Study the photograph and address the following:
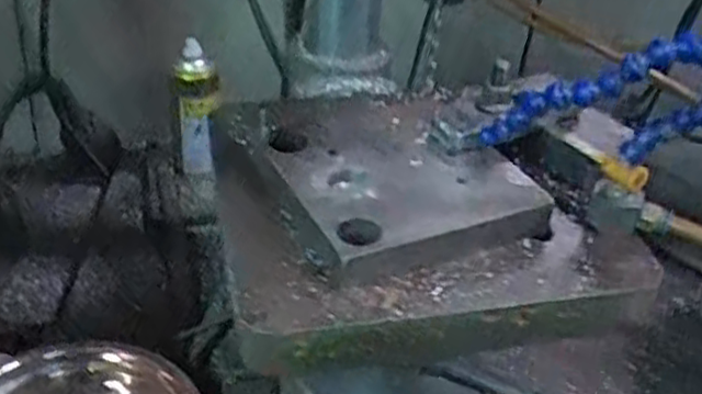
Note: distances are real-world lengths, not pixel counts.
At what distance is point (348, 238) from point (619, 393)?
456 millimetres

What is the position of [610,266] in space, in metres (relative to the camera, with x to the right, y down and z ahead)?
(0.161, 0.043, 0.486)

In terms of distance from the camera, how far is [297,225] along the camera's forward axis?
1.595ft

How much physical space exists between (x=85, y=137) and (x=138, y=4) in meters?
0.26

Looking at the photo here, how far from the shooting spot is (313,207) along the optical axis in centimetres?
47.5

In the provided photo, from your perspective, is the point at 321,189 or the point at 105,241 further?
the point at 105,241

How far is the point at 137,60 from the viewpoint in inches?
49.45

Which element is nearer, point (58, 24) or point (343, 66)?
point (343, 66)

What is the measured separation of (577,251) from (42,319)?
0.63 metres

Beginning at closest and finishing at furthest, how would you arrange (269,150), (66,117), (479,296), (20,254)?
(479,296) < (269,150) < (20,254) < (66,117)

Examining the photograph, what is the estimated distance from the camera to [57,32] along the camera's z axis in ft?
4.24

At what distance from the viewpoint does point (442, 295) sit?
45.3 centimetres

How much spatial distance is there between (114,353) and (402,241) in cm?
35.4

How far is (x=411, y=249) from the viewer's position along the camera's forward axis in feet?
1.52

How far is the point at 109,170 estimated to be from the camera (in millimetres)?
1072

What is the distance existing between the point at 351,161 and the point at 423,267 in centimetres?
9.3

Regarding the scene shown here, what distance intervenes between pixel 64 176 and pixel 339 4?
57.1 centimetres

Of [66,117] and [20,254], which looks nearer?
[20,254]

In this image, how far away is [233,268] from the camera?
1.547ft

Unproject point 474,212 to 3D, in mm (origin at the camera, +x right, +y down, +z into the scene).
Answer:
(75, 9, 476)

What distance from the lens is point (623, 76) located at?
1.329 feet

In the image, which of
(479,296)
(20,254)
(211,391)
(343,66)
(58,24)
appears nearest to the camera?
(479,296)

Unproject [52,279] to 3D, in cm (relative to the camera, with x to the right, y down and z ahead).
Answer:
(-36.2, 10.0, 93.6)
